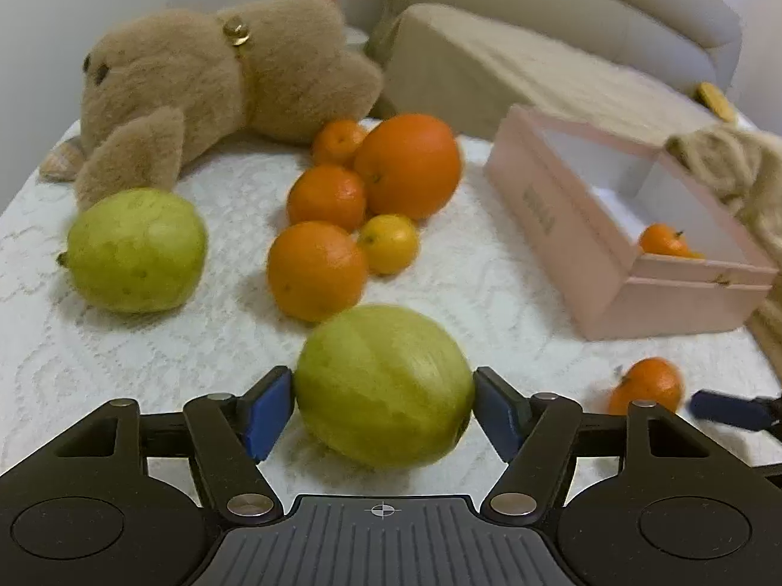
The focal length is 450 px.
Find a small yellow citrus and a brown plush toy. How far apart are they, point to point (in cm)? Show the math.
Small yellow citrus: at (389, 244), depth ~ 24.1 cm
Brown plush toy: at (219, 83), depth ~ 24.3 cm
Difference across the image ~ 14.3 cm
Depth difference = 24.3 - 24.1 = 0.2 cm
Total distance = sqrt(difference across the image**2 + depth difference**2) = sqrt(14.3**2 + 0.2**2) = 14.3 cm
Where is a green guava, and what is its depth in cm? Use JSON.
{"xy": [383, 387], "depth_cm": 11.9}
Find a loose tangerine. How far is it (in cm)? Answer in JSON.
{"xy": [652, 384], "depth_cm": 18.3}
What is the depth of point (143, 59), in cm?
21.4
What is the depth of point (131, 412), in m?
0.083
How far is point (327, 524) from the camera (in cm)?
5.7
